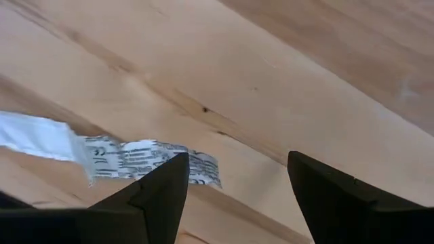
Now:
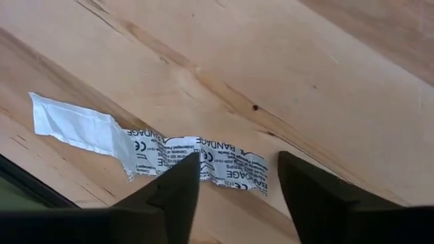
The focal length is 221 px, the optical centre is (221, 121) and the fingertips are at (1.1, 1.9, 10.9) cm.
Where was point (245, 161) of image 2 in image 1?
[198, 160]
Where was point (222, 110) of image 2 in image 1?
[174, 114]
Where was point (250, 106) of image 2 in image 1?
[200, 109]
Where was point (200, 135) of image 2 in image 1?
[156, 138]
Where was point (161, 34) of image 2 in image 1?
[106, 42]
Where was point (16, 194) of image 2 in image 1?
out of view
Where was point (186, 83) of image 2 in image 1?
[136, 89]
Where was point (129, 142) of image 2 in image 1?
[88, 148]
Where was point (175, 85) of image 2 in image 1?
[127, 91]
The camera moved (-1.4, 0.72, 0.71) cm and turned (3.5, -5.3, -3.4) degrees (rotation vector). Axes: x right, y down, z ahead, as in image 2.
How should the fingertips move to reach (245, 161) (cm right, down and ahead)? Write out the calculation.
In image 1: (198, 160)
Lens distortion: small
Without the rotation = (198, 160) rotated by (-3.5, 5.3, 3.4) degrees = (216, 173)
Parallax in x = 216 - 245 = -29 px
Pixels from centre = 216 - 221 = -5 px
Depth = (focal length * move right - pixels from centre * move ahead) / parallax = (221 * (-1.4) - (-5) * 0.71) / (-29) = (-309.4 - (-3.55)) / (-29) = -305.85 / (-29) = 10.5 cm
Right of the camera = (x - centre x) * depth / focal length = (245 - 221) * 10.5 / 221 = 1.1 cm
Down from the camera = (y - centre y) * depth / focal length = (161 - 121) * 10.5 / 221 = 1.9 cm
Offset = (right, down, depth) - fingertips = (1.1, 1.9, 10.5) - (1.1, 1.9, 10.9) = (0.0, 0.0, -0.4) cm
Between the fingers? yes
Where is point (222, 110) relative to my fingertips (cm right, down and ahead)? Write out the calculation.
In image 1: (174, 114)
Lens distortion: small
Without the rotation = (174, 114) rotated by (-3.5, 5.3, 3.4) degrees = (195, 125)
Parallax in x = 195 - 222 = -27 px
Pixels from centre = 195 - 221 = -26 px
Depth = (focal length * move right - pixels from centre * move ahead) / parallax = (221 * (-1.4) - (-26) * 0.71) / (-27) = (-309.4 - (-18.46)) / (-27) = -290.94 / (-27) = 10.8 cm
Right of the camera = (x - centre x) * depth / focal length = (222 - 221) * 10.8 / 221 = 0.0 cm
Down from the camera = (y - centre y) * depth / focal length = (110 - 121) * 10.8 / 221 = -0.5 cm
Offset = (right, down, depth) - fingertips = (0.0, -0.5, 10.8) - (1.1, 1.9, 10.9) = (-1.1, -2.4, -0.1) cm
Between the fingers? no
